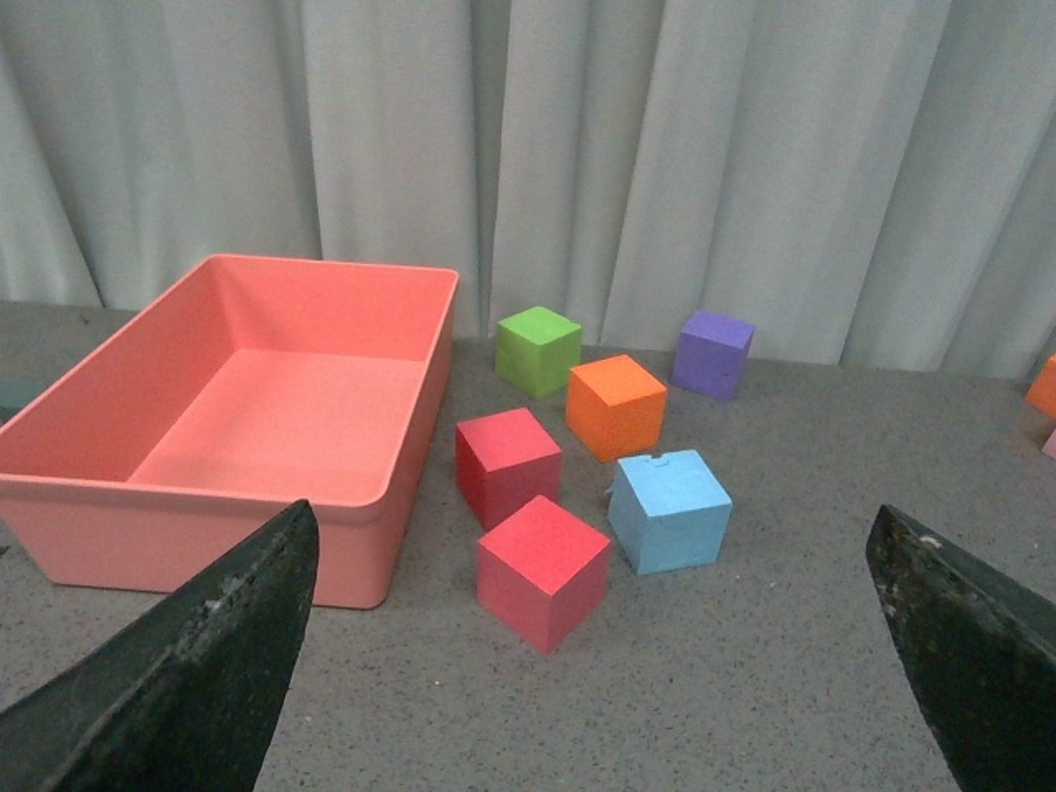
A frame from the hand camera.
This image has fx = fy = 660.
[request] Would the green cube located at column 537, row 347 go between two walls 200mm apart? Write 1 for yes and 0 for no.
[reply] 1
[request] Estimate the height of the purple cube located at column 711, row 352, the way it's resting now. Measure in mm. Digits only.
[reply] 68
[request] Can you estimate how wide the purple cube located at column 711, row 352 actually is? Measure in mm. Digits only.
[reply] 63
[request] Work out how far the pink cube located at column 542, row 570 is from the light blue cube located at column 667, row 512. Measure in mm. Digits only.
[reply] 100
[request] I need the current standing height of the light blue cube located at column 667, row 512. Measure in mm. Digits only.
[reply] 60
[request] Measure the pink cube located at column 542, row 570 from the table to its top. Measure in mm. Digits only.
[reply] 60
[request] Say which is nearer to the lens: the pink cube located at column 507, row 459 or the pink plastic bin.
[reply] pink cube
